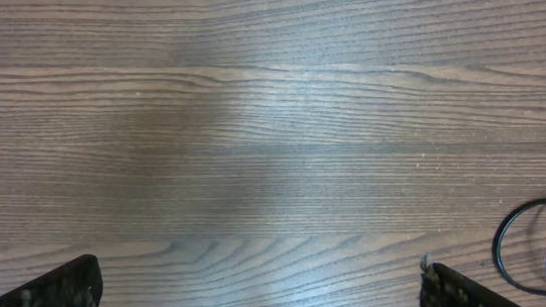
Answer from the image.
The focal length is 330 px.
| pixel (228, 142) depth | 30.2 cm |
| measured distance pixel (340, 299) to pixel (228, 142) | 19.6 cm |
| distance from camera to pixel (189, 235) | 31.0 cm |
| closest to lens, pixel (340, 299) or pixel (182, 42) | pixel (182, 42) |
